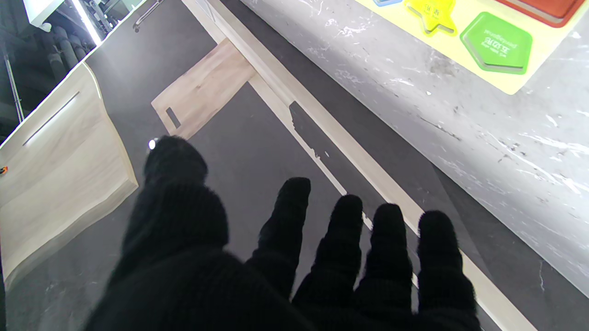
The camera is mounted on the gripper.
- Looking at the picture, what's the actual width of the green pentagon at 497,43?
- 4.6 centimetres
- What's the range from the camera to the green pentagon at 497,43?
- 16.5 centimetres
